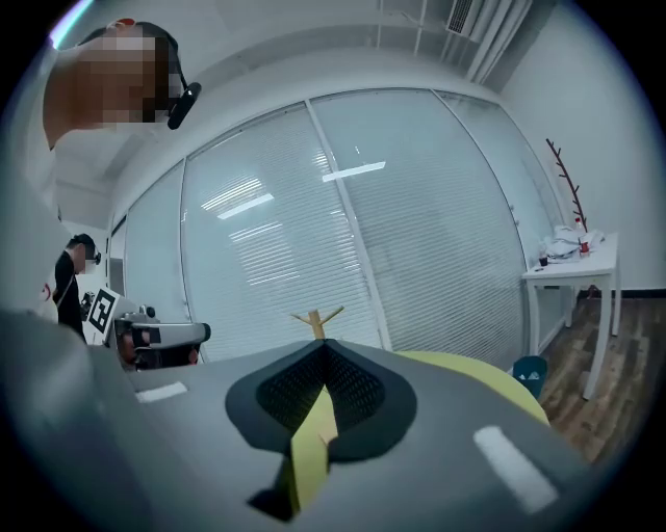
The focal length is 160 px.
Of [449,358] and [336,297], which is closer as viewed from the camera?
[449,358]

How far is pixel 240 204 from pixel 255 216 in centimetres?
13.8

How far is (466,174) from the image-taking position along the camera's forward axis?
70.0cm

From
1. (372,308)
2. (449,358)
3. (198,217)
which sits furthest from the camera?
(198,217)

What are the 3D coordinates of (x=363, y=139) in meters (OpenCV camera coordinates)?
(0.190, -0.721, 0.776)

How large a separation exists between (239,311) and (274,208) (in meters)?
0.582

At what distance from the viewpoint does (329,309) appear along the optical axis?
731mm

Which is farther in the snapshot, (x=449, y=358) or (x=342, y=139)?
(x=342, y=139)

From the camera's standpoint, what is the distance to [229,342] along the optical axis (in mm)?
741

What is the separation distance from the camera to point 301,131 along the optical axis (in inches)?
32.13

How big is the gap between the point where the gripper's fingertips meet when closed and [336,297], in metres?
0.638

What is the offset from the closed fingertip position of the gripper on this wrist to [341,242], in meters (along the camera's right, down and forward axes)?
(0.058, -0.147, 0.645)

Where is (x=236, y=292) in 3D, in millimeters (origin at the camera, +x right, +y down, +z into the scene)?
(-507, 164, 760)

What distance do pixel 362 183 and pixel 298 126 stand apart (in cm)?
61.5

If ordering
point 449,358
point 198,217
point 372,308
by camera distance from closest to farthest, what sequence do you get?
point 449,358
point 372,308
point 198,217

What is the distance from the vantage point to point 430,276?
0.688 metres

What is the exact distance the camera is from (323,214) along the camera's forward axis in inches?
30.19

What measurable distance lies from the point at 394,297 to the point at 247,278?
0.746 meters

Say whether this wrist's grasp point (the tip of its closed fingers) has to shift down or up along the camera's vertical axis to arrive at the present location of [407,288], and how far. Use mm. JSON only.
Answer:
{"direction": "down", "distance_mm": 72}

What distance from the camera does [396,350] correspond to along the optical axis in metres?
0.674

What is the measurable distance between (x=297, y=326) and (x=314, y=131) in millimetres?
1139

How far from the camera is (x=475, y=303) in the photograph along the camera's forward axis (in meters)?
0.650

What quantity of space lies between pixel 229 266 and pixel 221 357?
0.562 meters

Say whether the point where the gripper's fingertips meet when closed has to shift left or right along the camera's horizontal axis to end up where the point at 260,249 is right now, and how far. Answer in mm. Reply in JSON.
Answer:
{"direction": "left", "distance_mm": 359}

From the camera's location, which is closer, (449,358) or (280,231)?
(449,358)

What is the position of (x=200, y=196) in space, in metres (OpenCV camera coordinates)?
(-0.882, -0.440, 0.830)

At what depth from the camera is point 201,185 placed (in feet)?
2.758
